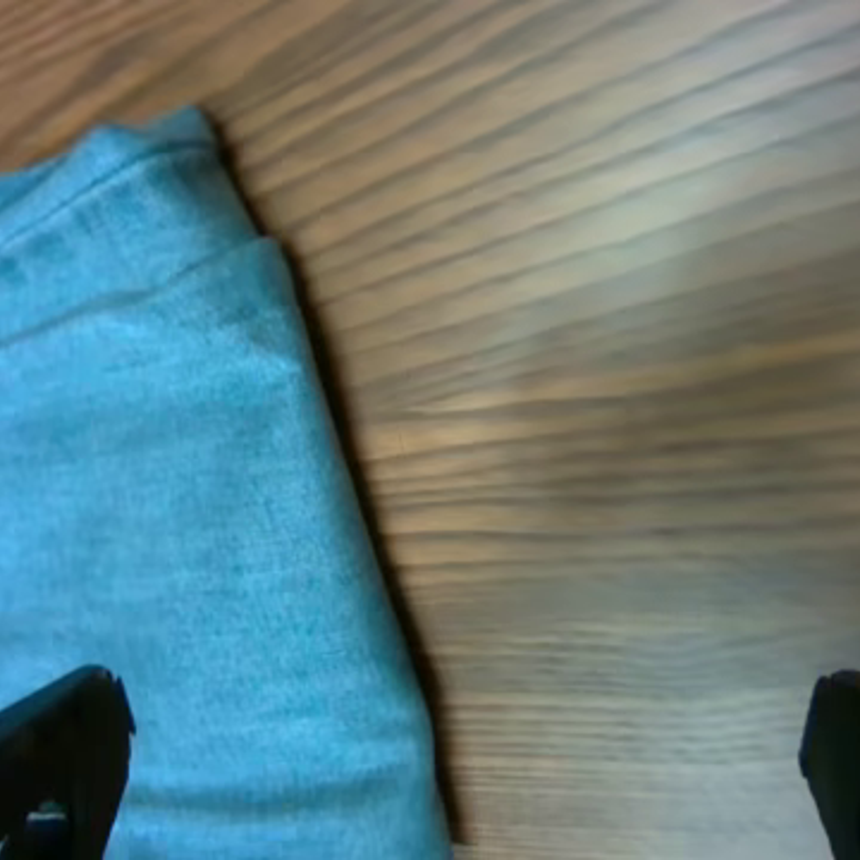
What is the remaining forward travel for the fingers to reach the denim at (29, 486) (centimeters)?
roughly 14.8 centimeters
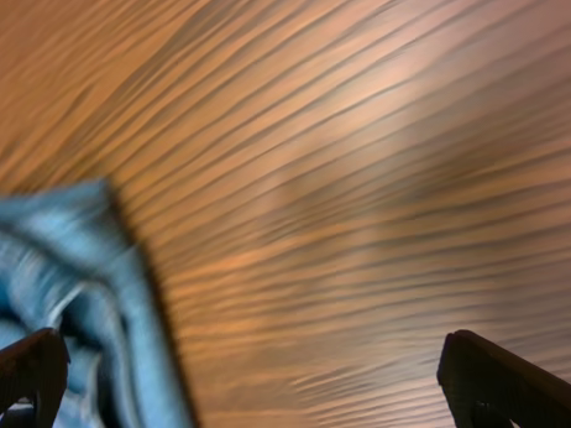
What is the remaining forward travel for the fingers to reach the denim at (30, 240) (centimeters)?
roughly 12.8 centimeters
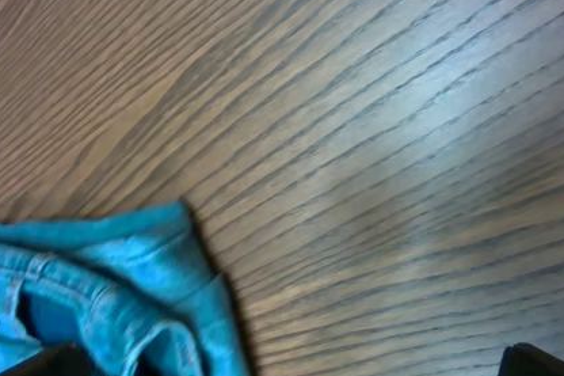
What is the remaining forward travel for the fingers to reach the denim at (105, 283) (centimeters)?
roughly 12.7 centimeters
